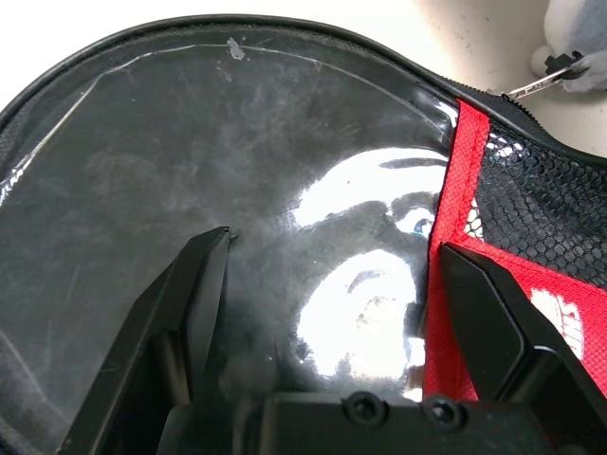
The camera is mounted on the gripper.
Give me the range from the camera to pixel [367, 248]. Answer: 132 millimetres.
So how far away from us is pixel [329, 139] in this picture? Answer: 141 millimetres.
Estimate the camera's range to pixel [397, 270]. Answer: 131 millimetres.
